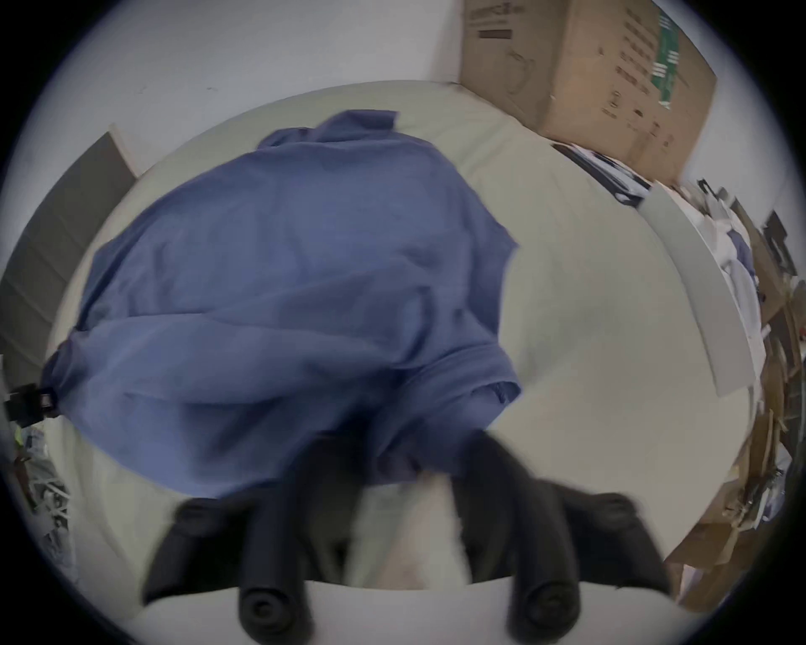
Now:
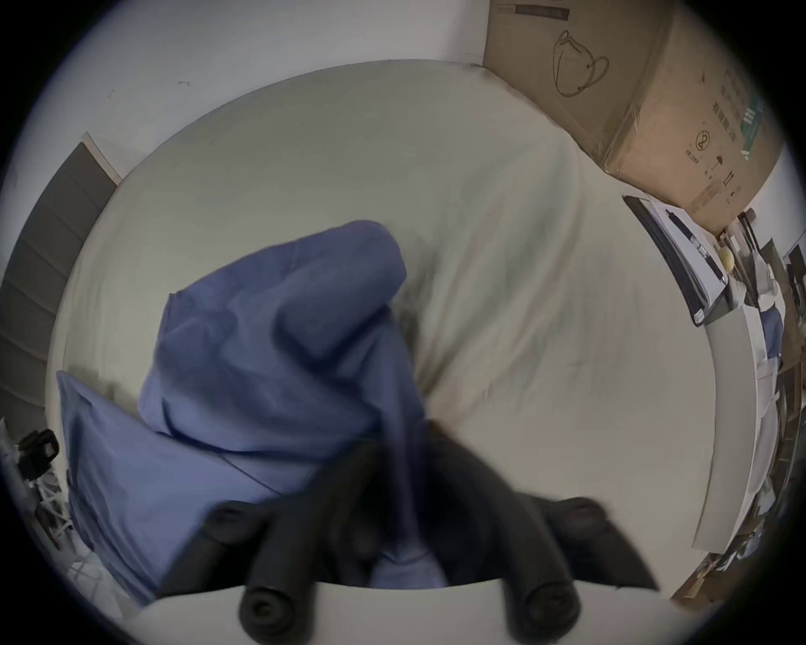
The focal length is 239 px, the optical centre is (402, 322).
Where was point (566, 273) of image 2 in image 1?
[499, 157]
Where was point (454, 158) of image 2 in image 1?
[435, 122]
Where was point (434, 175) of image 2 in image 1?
[423, 127]
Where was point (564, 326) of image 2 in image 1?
[499, 170]
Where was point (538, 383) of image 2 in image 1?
[487, 182]
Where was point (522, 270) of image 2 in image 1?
[472, 152]
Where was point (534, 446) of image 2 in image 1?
[492, 201]
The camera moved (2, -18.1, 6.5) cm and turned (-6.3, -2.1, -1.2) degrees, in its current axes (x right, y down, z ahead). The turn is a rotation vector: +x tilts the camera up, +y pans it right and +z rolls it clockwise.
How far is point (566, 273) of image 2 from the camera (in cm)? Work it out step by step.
In image 1: (499, 157)
Lens distortion: too large to triangulate
Depth ≈ 12.8 cm
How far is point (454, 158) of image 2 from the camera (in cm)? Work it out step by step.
In image 1: (435, 122)
Lens distortion: too large to triangulate
Depth ≈ 16.7 cm
